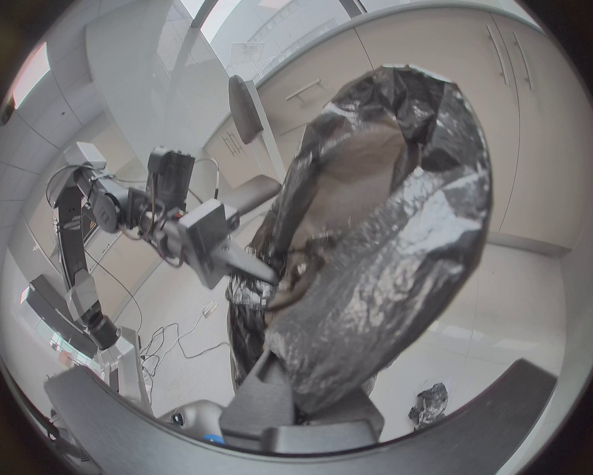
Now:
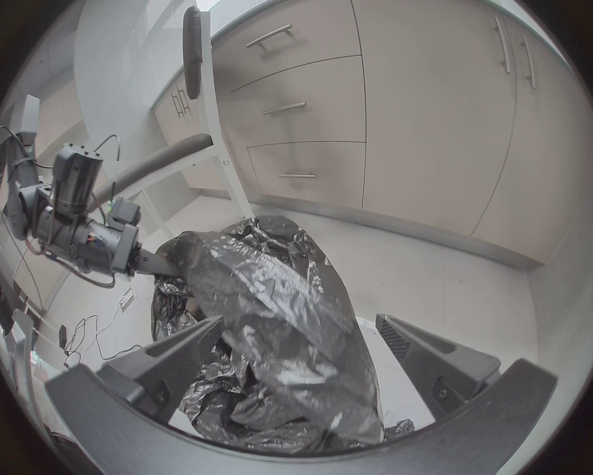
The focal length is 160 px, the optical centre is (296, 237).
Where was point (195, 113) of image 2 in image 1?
[249, 154]
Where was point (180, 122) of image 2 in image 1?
[234, 159]
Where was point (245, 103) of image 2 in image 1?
[294, 144]
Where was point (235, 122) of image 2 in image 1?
[288, 159]
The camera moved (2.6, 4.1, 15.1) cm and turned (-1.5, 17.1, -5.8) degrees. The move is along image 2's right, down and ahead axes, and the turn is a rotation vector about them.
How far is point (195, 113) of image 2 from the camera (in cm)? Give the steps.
In image 1: (249, 154)
Lens distortion: too large to triangulate
Depth by eye ≈ 55.3 cm
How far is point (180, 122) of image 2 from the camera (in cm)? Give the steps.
In image 1: (234, 159)
Lens distortion: too large to triangulate
Depth by eye ≈ 63.3 cm
